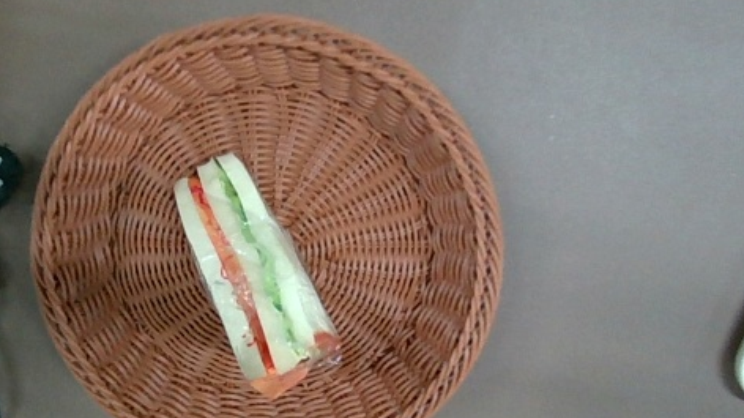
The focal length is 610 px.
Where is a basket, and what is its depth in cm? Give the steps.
Location: (412, 172)
Edge pixels: (30, 246), (502, 246)
Size in the image = 502 - 30 = 472 px
True size ≈ 28.9 cm
Distance = focal length × true size / size in the image = 610 × 28.9 / 472 = 37.3 cm
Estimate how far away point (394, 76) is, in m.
0.347
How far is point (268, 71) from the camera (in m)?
0.377
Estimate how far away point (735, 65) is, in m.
0.394
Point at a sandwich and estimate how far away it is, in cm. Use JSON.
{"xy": [256, 273], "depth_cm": 33.6}
